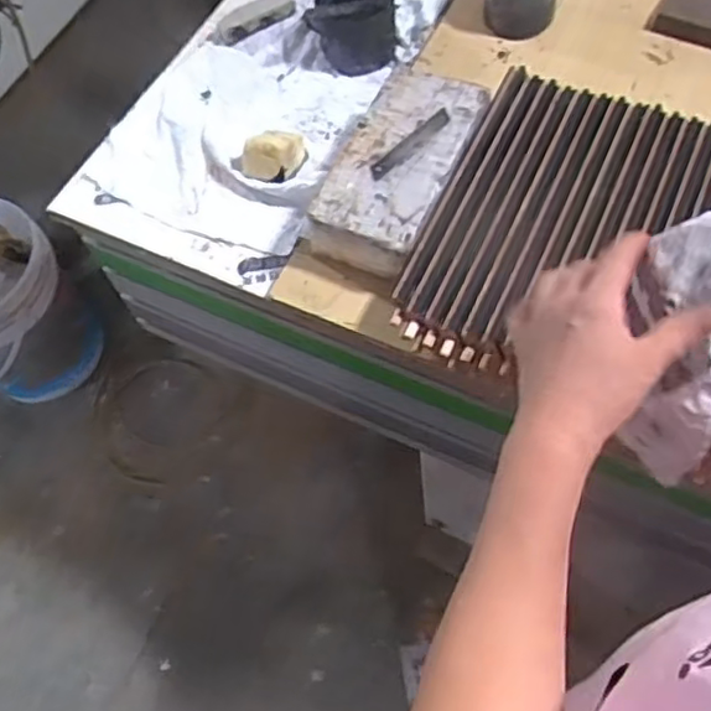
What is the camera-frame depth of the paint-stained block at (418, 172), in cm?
72.2
